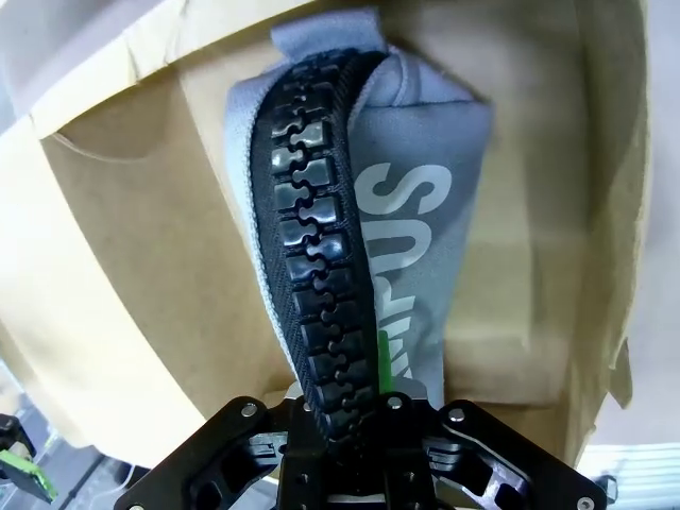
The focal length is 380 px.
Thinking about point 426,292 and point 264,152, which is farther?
point 426,292

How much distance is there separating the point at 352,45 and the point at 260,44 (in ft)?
0.245

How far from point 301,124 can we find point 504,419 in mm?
216

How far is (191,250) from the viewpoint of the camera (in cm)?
17.7

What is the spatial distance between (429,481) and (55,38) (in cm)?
31.9

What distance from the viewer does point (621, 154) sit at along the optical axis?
0.094 metres

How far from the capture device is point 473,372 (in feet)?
0.709

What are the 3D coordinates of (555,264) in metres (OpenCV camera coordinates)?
(0.097, 0.000, 0.157)

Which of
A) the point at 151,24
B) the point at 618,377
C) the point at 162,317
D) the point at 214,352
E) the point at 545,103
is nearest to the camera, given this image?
the point at 151,24

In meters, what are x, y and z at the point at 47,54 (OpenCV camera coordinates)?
(-0.215, -0.153, 0.195)

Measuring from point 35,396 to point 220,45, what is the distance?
1.026 feet

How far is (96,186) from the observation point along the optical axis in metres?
0.130

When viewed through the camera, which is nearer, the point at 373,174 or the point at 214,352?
the point at 373,174

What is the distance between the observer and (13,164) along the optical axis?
117mm

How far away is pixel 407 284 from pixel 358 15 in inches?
3.45

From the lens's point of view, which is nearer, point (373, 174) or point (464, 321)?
point (373, 174)

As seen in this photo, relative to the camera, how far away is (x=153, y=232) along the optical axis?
0.516 ft

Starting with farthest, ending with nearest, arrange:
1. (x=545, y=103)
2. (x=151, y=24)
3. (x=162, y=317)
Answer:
(x=162, y=317), (x=545, y=103), (x=151, y=24)

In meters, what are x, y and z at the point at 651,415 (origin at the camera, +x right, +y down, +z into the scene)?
(0.205, 0.100, 0.181)

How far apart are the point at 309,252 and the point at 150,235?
0.110 meters

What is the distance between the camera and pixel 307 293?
79mm

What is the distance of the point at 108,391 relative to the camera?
19.5 centimetres

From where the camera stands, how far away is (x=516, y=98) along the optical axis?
125 millimetres
